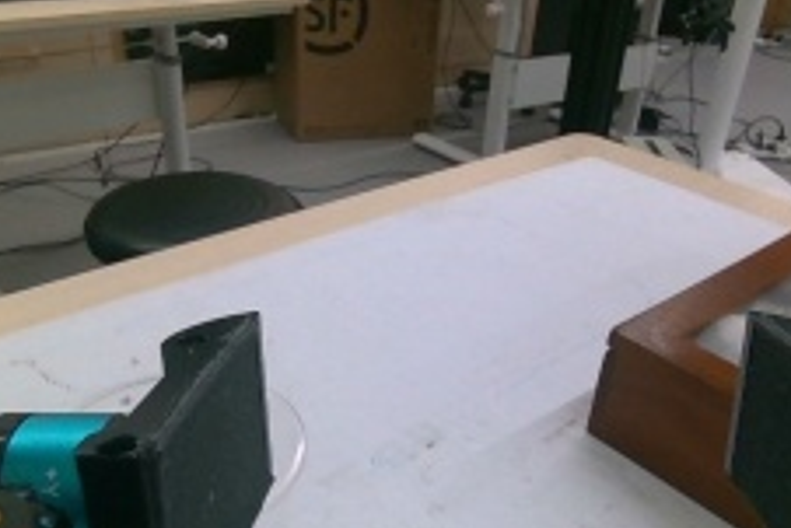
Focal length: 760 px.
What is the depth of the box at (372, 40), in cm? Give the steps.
True size ≈ 52.6 cm
Opposite edges: (281, 33), (435, 45)
Apparent size = √((435 − 281)² + (45 − 33)²) = 154 px
Depth = focal length × true size / apparent size = 760 × 52.6 / 154 = 259.6 cm
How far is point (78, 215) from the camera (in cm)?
205.7
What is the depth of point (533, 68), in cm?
240.7
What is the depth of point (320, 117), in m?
2.599
